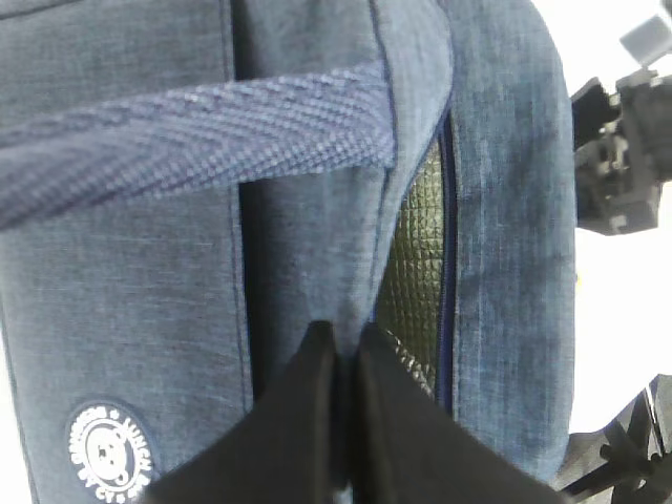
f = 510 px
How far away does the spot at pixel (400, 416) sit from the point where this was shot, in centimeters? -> 8.0
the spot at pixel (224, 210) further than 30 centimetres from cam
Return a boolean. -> false
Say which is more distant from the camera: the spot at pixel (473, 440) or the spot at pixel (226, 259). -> spot at pixel (226, 259)
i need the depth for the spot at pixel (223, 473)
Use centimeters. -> 6.1
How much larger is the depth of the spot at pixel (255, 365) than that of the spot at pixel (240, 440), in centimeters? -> 6.0
